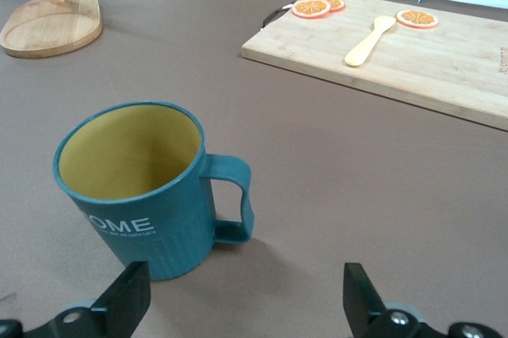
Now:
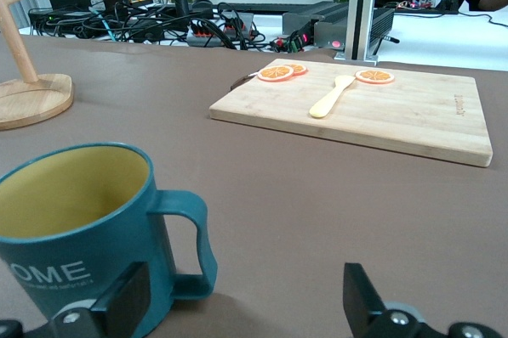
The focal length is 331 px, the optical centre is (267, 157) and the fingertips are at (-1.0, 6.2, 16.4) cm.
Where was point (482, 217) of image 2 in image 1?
[503, 186]
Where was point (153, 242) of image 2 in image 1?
[203, 200]
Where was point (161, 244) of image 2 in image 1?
[208, 200]
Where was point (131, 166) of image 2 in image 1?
[181, 126]
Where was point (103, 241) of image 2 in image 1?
[164, 203]
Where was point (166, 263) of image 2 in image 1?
[210, 214]
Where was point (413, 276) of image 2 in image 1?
[429, 237]
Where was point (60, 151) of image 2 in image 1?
[115, 108]
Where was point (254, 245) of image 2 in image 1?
[285, 195]
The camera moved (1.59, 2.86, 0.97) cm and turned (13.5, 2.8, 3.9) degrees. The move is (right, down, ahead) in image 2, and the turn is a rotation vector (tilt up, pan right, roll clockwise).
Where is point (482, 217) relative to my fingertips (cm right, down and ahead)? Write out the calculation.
In image 1: (503, 186)
Lens distortion: small
Corrected for the turn = (503, 186) rotated by (-13.5, -2.8, -3.9) degrees = (493, 249)
Disparity in y = 249 - 217 = 32 px
Pixels from centre = 249 - 157 = 92 px
Depth = (focal length · move down - pixels from centre · move ahead) / disparity = (331 · 2.86 - 92 · 0.97) / 32 = (946.66 - 89.24) / 32 = 857.42 / 32 = 26.8 cm
Right of the camera ≈ 17.6 cm
Down from the camera ≈ 5.0 cm
Offset = (right, down, depth) - fingertips = (17.6, 5.0, 26.8) - (-1.0, 6.2, 16.4) = (18.6, -1.2, 10.4) cm
If I closed now, would that point be between the fingertips? no
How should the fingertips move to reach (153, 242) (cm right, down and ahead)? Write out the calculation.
In image 1: (203, 200)
Lens distortion: small
Corrected for the turn = (203, 200) rotated by (-13.5, -2.8, -3.9) degrees = (187, 290)
Disparity in y = 290 - 242 = 48 px
Pixels from centre = 290 - 157 = 133 px
Depth = (focal length · move down - pixels from centre · move ahead) / disparity = (331 · 2.86 - 133 · 0.97) / 48 = (946.66 - 129.01) / 48 = 817.65 / 48 = 17.0 cm
Right of the camera = (x - centre x) · depth / focal length = (153 - 267) · 17.0 / 331 = -5.9 cm
Down from the camera = (y - centre y) · depth / focal length = (242 - 157) · 17.0 / 331 = 4.4 cm
Offset = (right, down, depth) - fingertips = (-5.9, 4.4, 17.0) - (-1.0, 6.2, 16.4) = (-4.9, -1.8, 0.6) cm
If I closed now, would that point be between the fingertips? no
